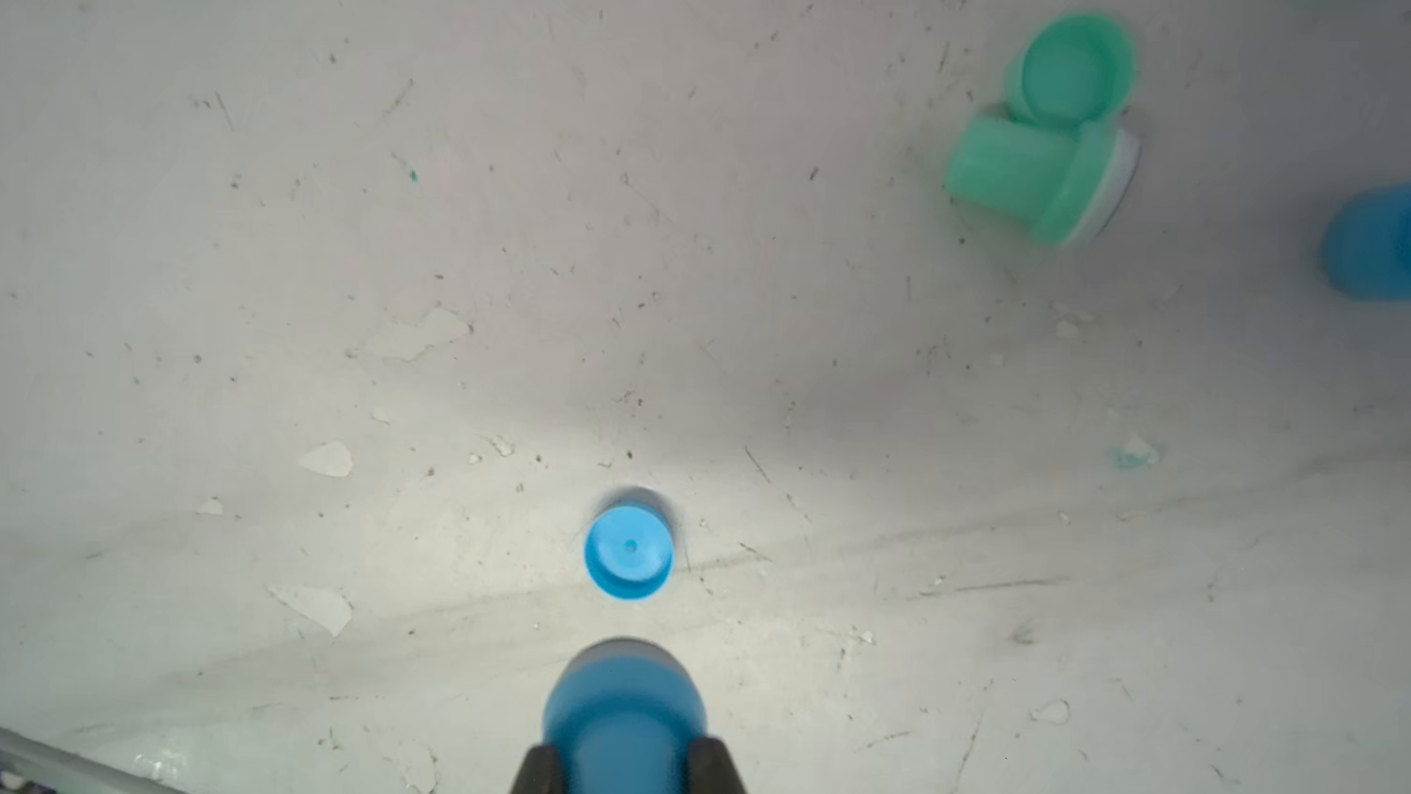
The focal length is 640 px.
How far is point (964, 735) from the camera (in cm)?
18.6
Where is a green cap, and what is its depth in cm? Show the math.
Location: (1070, 81)
Endpoints: (1009, 70), (1136, 70)
Apparent size = 1136 - 1009 = 127 px
True size ≈ 2.9 cm
Distance = focal length * true size / apparent size = 640 * 2.9 / 127 = 14.6 cm
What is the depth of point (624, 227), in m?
0.181
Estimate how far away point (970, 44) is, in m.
0.163
